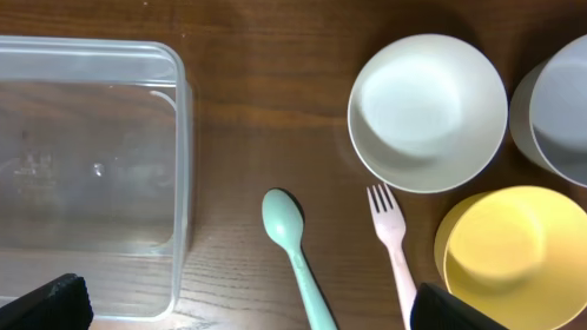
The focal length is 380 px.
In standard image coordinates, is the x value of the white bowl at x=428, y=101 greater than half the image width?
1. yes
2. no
1
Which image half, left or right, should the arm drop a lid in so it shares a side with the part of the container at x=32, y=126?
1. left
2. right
1
